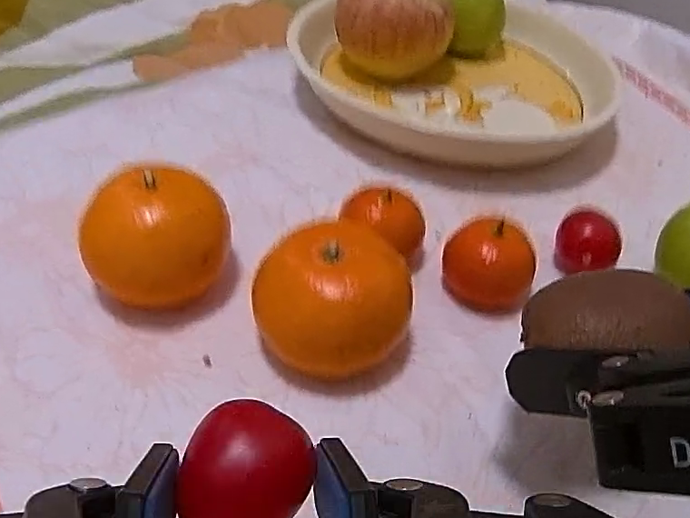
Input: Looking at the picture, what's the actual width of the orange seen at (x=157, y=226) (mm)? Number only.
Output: 59
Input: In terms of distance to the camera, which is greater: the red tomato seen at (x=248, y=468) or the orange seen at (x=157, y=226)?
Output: orange
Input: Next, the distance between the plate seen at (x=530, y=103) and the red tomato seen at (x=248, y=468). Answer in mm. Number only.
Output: 324
